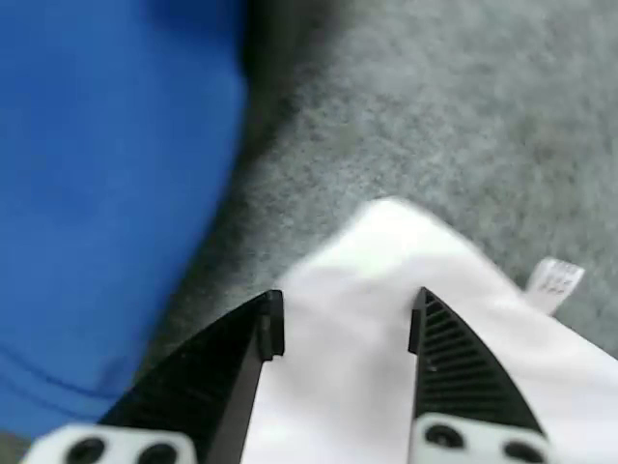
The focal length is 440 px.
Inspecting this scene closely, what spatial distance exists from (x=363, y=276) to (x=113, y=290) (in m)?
0.07

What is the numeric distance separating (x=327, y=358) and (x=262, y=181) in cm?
5.7

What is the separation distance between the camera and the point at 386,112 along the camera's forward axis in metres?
0.13

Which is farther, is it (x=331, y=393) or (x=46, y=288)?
(x=331, y=393)

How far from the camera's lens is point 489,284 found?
131 millimetres

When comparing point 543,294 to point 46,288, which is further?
point 543,294

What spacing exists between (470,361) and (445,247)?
0.04 meters

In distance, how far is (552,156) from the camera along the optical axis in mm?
134

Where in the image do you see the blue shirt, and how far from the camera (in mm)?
(105, 193), 73 mm

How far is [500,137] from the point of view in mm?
131

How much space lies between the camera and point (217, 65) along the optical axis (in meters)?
0.07

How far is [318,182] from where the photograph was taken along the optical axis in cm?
12.9

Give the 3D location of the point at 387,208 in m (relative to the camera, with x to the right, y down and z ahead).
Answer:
(0.027, -0.006, 0.133)

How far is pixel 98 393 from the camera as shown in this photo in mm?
94

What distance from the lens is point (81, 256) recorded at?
0.252 ft

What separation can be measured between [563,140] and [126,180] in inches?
4.92

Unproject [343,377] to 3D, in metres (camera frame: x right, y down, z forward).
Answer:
(0.014, 0.046, 0.134)

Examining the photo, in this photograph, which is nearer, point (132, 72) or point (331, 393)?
point (132, 72)
